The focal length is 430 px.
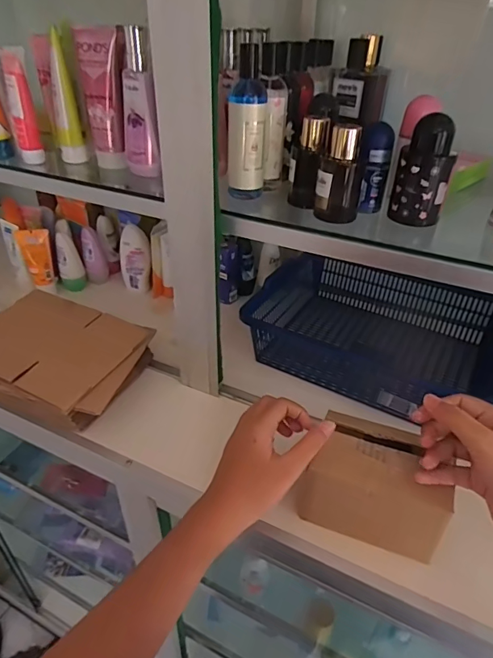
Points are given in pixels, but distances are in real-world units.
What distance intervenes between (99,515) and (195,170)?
2.576 feet

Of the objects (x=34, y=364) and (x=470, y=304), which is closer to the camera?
(x=34, y=364)

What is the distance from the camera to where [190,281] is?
49.6cm

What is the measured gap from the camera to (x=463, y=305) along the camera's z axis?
0.690m

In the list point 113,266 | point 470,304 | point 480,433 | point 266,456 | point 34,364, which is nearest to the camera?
point 480,433

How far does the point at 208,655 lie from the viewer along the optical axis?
3.379 feet

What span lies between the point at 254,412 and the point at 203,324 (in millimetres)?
137

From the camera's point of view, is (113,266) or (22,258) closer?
(22,258)

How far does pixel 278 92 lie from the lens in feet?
1.566

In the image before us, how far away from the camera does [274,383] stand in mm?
612

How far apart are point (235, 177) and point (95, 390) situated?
29.5cm

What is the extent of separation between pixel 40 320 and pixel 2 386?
105 mm

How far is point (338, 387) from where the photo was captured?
0.613 metres

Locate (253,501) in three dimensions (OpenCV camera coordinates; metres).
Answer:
(0.006, 0.150, 0.378)

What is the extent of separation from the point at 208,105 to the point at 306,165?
0.129 m

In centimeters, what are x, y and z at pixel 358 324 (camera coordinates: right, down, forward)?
(19.3, -0.7, 74.5)

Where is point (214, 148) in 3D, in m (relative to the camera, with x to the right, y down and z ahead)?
(-0.030, -0.172, 0.411)

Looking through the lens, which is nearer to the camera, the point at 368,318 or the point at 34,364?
the point at 34,364

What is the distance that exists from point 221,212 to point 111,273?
17.37 inches

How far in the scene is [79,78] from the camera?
55.6 cm

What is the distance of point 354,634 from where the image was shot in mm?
1180

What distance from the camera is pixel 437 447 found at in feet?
1.267

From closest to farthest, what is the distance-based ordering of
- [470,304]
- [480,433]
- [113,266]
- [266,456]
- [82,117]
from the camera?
[480,433] → [266,456] → [82,117] → [470,304] → [113,266]
